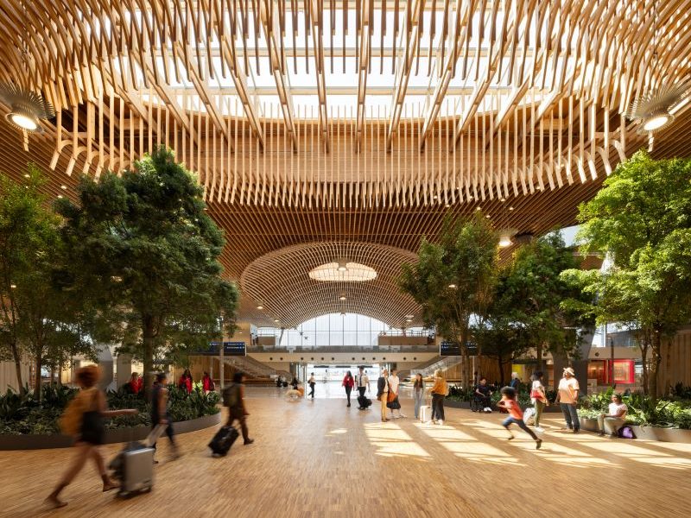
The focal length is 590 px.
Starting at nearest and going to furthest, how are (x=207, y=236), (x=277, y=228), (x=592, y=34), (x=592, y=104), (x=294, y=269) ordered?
(x=592, y=34), (x=592, y=104), (x=207, y=236), (x=277, y=228), (x=294, y=269)

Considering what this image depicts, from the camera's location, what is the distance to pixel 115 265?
1141cm

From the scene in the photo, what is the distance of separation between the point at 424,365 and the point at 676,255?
36903 millimetres

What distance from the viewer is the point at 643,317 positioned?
40.0ft

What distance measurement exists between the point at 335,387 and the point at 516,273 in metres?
20.4

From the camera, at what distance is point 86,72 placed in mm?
10867

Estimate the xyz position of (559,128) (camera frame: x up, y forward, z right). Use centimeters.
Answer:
(283, 1284, 462)

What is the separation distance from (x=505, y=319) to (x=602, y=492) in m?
14.1

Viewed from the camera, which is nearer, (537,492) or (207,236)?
(537,492)

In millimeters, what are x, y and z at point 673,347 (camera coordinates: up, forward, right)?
(-3370, 22641, 12477)

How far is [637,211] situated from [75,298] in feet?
38.1

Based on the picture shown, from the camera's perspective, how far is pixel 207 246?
13234mm

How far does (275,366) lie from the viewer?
51.7m

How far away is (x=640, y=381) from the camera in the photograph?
26.3 meters

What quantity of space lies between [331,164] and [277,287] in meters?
27.5

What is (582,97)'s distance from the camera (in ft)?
34.9

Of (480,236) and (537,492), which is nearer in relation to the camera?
(537,492)

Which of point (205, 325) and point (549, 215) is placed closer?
point (205, 325)

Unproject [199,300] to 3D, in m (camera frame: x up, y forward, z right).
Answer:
(-0.87, 12.56, -3.09)

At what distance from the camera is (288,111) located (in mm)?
12539

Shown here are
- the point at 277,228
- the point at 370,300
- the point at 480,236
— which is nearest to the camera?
the point at 480,236

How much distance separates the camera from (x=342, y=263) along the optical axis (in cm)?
3231

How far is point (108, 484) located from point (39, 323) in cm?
850
